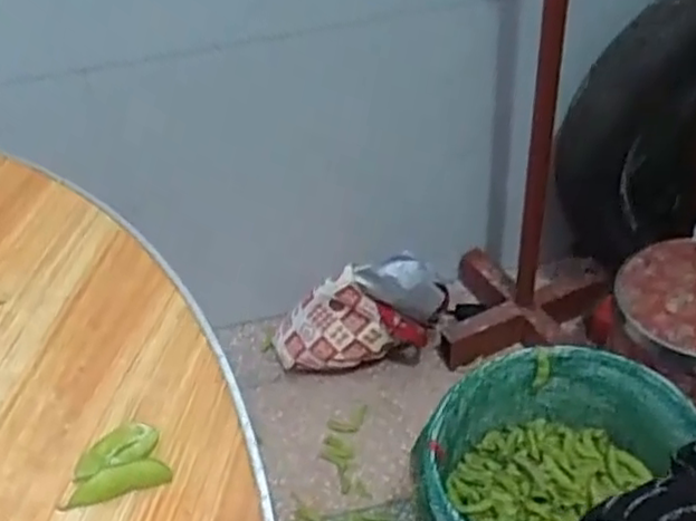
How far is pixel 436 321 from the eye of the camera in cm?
141.9

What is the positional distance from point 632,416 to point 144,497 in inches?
28.49

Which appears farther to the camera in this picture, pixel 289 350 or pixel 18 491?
pixel 289 350

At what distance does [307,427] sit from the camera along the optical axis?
1.355m

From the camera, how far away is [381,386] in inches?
56.27

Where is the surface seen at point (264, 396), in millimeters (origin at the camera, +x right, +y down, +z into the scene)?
(-156, 255, 1414)

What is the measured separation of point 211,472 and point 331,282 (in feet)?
3.108

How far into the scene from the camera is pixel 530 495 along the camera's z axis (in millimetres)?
912

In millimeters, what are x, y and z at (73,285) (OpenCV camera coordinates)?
(-186, 17, 516)

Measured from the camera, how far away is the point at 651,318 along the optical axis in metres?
1.084

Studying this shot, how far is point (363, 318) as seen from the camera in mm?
1352

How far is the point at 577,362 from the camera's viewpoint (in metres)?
0.939

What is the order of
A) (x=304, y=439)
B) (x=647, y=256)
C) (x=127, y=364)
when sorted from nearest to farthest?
(x=127, y=364) < (x=647, y=256) < (x=304, y=439)

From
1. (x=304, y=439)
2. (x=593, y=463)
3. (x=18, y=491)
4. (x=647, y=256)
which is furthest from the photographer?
(x=304, y=439)

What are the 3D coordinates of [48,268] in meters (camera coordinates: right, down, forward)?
(-0.213, 0.006, 0.544)

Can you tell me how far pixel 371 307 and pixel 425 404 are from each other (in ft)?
0.718

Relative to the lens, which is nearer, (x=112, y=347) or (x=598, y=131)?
(x=112, y=347)

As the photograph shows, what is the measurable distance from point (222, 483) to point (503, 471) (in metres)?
0.616

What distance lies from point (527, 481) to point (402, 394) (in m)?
0.509

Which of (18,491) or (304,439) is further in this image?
(304,439)

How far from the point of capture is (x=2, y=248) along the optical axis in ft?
1.881

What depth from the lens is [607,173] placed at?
1479 millimetres

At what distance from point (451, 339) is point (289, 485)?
390 mm
